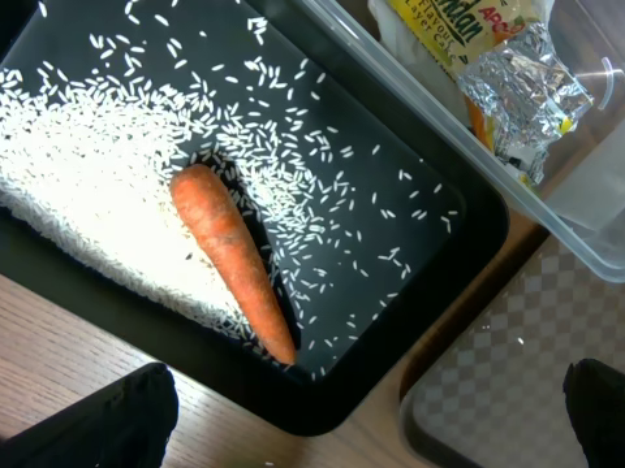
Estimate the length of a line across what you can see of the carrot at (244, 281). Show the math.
True size ≈ 13.1 cm
Opposite edges: (186, 169), (288, 363)
Apparent size = sqrt((288 - 186)^2 + (363 - 169)^2) = 219 px
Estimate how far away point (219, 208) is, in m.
0.22
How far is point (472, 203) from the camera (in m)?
0.27
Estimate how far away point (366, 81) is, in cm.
23.4
